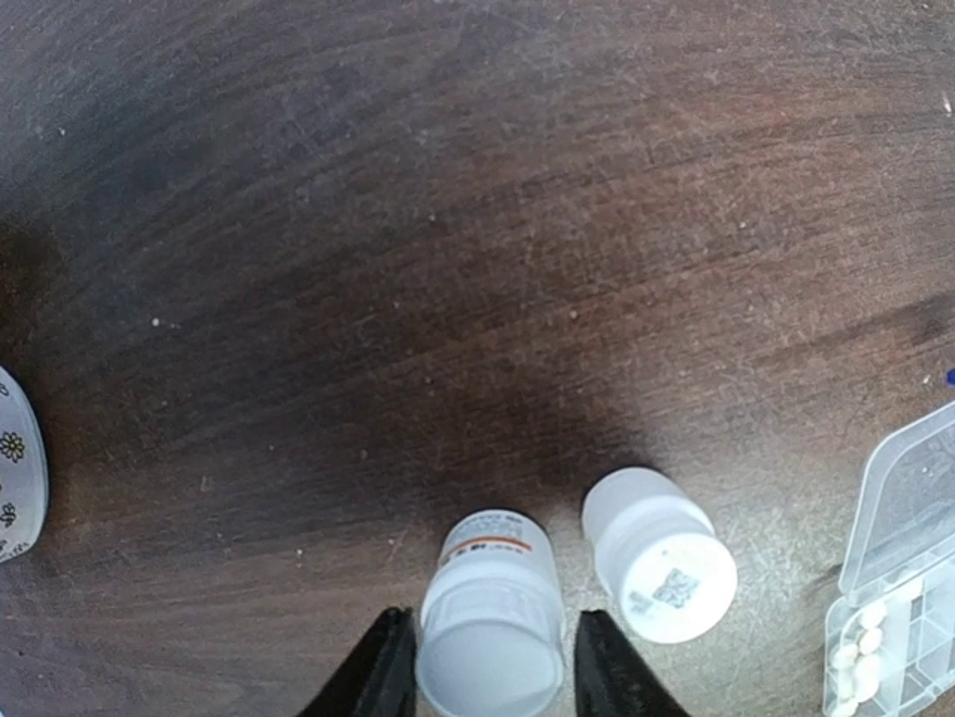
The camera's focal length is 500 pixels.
To be aimed dead at the white bottle seen at x=493, y=611, I should move in my camera view up.
The camera sees the white bottle seen at x=493, y=611 at a depth of 8.5cm.
